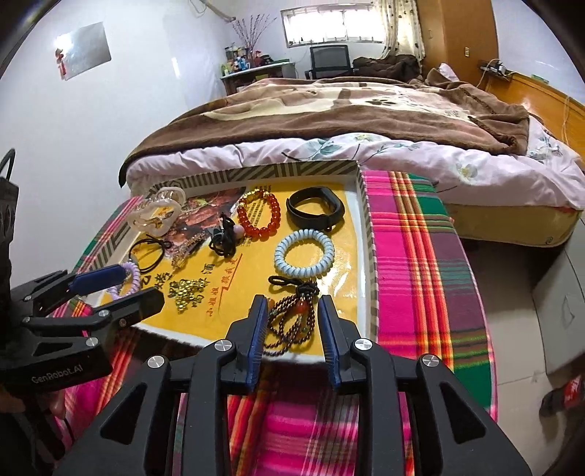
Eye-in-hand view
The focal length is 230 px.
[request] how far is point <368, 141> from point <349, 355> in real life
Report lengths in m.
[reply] That's roughly 0.511 metres.
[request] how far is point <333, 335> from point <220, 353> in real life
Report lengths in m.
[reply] That's roughly 0.045 metres.
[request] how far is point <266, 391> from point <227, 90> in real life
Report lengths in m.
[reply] That's roughly 2.781 metres.
